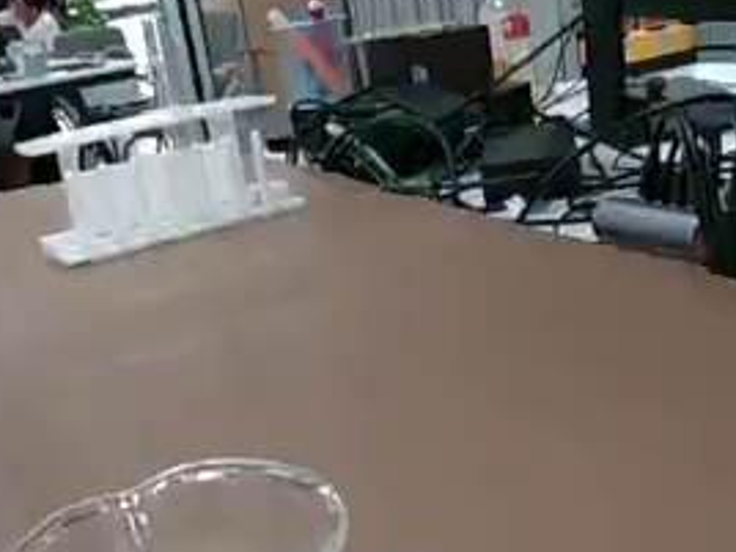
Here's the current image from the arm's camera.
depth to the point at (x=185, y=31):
131.5 cm
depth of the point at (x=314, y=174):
111.0 cm
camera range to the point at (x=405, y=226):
83.3 cm
